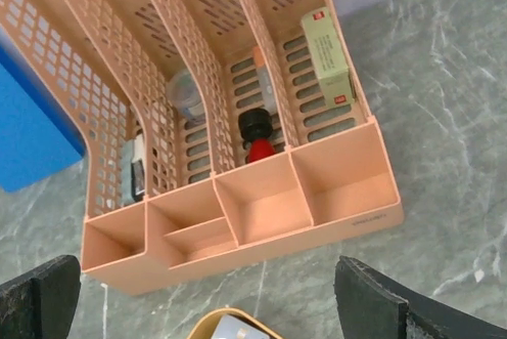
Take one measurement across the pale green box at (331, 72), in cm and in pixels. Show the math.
True span: about 12.4 cm
Edge pixels: (314, 10), (341, 106)
Apparent span = sqrt((341 - 314)^2 + (106 - 10)^2) = 100 px
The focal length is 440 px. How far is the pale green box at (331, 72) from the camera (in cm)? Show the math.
Distance = focal length * true span / apparent span = 440 * 12.4 / 100 = 54.6 cm
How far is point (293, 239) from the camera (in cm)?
44.6
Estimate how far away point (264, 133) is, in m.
0.534
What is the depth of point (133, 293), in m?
0.530
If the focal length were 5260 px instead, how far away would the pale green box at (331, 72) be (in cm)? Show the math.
Distance = focal length * true span / apparent span = 5260 * 12.4 / 100 = 652.2 cm
